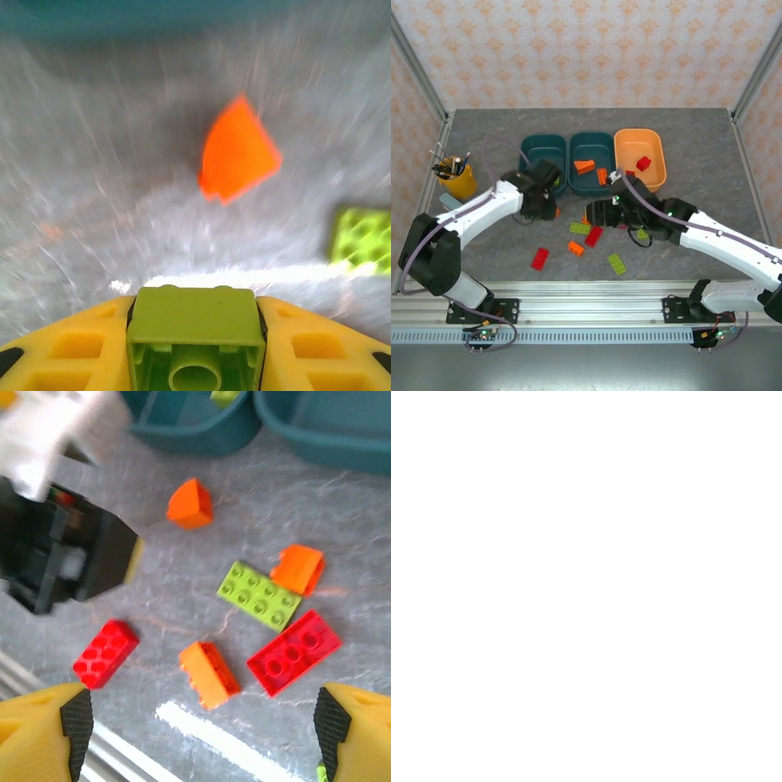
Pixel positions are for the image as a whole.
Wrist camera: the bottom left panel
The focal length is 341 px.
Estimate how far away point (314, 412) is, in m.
0.290
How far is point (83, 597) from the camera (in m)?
0.212
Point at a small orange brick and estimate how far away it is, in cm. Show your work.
Pixel: (208, 674)
Edges: (192, 645), (224, 701)
Apparent size = √((224 - 192)² + (701 - 645)²) = 64 px
True size ≈ 4.8 cm
Distance = focal length × true size / apparent size = 341 × 4.8 / 64 = 25.6 cm
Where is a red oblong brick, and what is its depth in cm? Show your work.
Pixel: (294, 652)
Edges: (258, 680), (328, 625)
Apparent size = √((328 - 258)² + (680 - 625)²) = 89 px
True size ≈ 6.4 cm
Distance = focal length × true size / apparent size = 341 × 6.4 / 89 = 24.5 cm
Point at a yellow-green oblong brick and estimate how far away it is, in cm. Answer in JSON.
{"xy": [260, 596], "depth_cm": 27.2}
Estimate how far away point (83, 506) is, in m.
0.188
